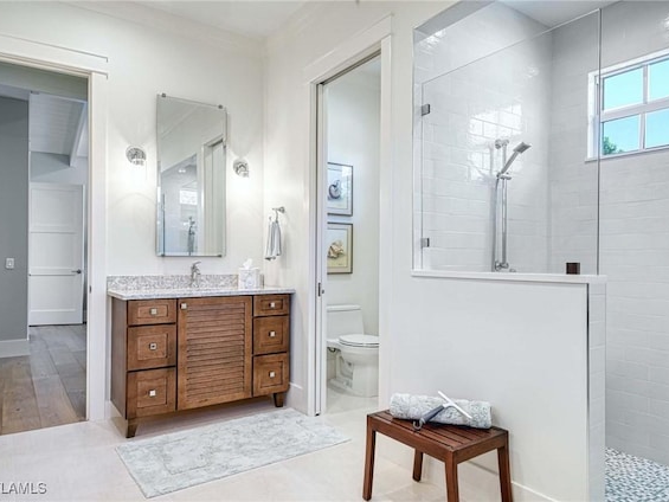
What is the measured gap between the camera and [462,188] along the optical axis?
250 centimetres

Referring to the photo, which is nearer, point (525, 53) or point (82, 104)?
point (525, 53)

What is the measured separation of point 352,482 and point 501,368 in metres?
0.89

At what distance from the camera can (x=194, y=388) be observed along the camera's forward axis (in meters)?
2.99

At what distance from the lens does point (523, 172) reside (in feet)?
7.75

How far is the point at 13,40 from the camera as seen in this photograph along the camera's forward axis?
2.94 meters

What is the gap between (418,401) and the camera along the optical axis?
201cm

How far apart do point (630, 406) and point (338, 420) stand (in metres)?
1.72

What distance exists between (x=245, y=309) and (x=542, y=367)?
1.94m

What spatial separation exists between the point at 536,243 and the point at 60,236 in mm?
7423

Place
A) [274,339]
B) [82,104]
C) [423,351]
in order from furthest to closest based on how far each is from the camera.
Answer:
1. [82,104]
2. [274,339]
3. [423,351]

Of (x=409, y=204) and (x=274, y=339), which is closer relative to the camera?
(x=409, y=204)

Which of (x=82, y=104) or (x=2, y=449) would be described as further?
(x=82, y=104)

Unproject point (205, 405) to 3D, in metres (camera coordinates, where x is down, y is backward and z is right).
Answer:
(0.96, -3.03, -0.80)

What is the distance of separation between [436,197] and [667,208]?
1.28m

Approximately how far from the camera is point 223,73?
3.68 meters

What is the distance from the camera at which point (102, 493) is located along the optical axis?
215 centimetres

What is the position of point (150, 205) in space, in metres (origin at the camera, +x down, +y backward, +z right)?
(-0.32, -3.37, -1.27)

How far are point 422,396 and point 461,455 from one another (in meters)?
0.50

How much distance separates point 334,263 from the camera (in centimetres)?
415

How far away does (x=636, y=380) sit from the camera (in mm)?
2691

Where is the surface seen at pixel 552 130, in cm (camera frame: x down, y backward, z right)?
(-57, -229, 104)

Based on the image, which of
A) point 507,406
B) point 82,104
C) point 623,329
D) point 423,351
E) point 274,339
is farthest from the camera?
point 82,104
